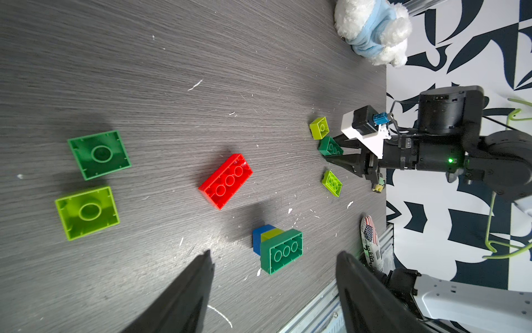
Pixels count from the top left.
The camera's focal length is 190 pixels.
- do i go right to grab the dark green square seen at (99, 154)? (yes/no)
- No.
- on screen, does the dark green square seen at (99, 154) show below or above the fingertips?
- In the photo, the dark green square seen at (99, 154) is above the fingertips.
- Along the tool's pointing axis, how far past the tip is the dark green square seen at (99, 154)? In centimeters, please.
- The dark green square seen at (99, 154) lies ahead of the gripper tips, along the gripper axis, by 7.8 centimeters.
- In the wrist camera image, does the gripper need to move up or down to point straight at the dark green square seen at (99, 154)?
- For the jaws to point directly at the dark green square seen at (99, 154), the camera frame direction is up.
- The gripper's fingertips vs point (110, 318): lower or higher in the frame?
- In the frame, the gripper's fingertips appear higher than point (110, 318).
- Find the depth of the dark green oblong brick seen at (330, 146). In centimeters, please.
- In camera coordinates, the dark green oblong brick seen at (330, 146) has a depth of 38.4 centimeters.
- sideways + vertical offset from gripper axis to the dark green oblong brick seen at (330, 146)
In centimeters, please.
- The in-plane displacement from the gripper axis to the dark green oblong brick seen at (330, 146) amounts to 12.4 centimeters right and 6.2 centimeters down.
